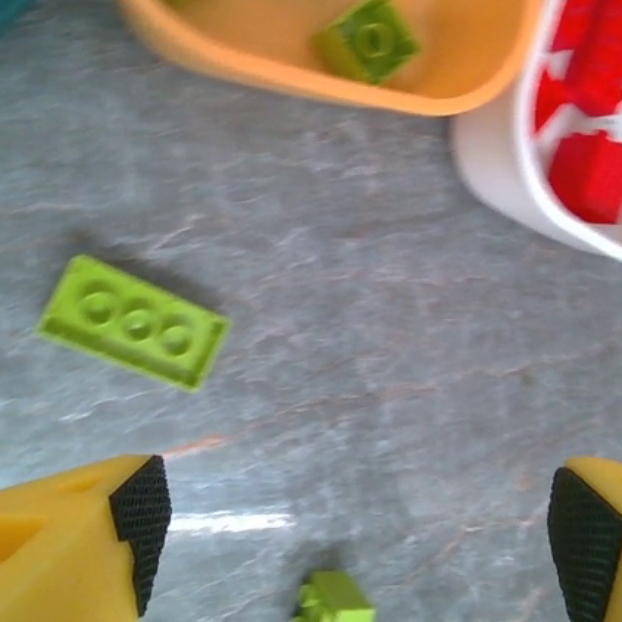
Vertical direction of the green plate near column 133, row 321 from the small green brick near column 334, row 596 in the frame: up
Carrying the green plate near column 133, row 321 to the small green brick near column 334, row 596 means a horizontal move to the right in the frame.
